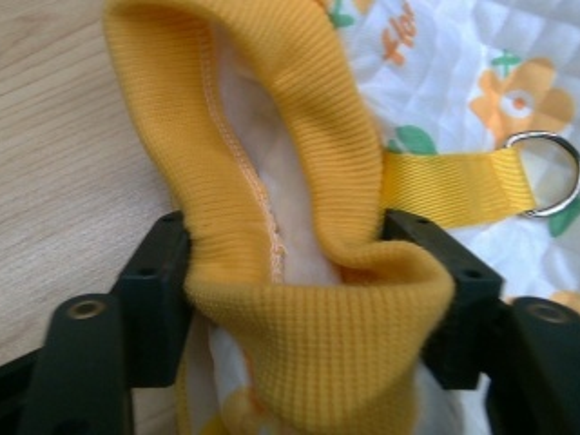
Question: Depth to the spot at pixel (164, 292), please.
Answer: Relative to the camera, the spot at pixel (164, 292) sits at a depth of 66 mm.

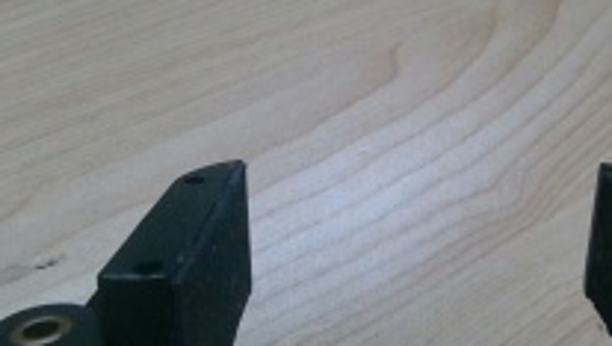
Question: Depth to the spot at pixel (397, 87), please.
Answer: Relative to the camera, the spot at pixel (397, 87) sits at a depth of 223 mm.

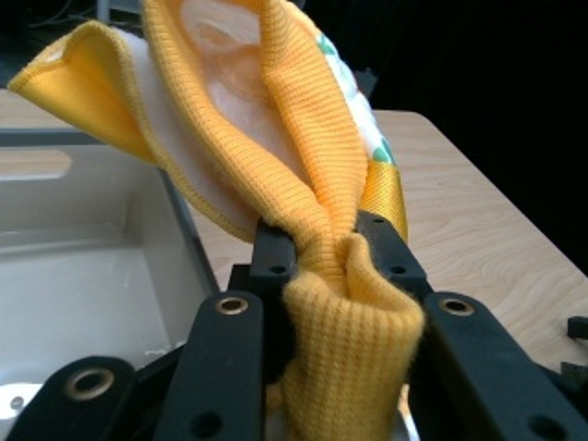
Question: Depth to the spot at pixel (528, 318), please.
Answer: Relative to the camera, the spot at pixel (528, 318) sits at a depth of 419 mm.

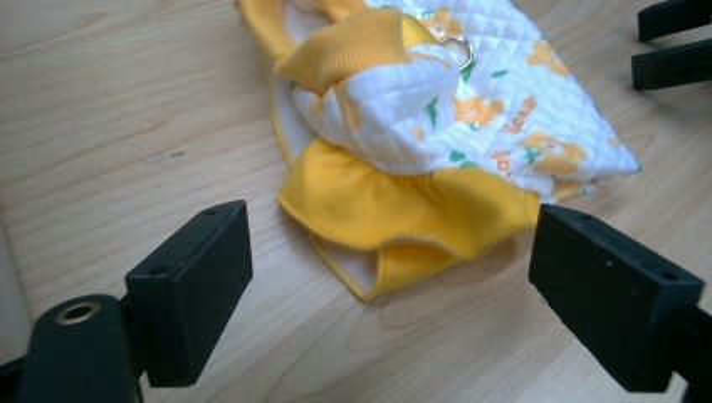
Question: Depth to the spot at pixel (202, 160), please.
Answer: Relative to the camera, the spot at pixel (202, 160) sits at a depth of 158 mm.

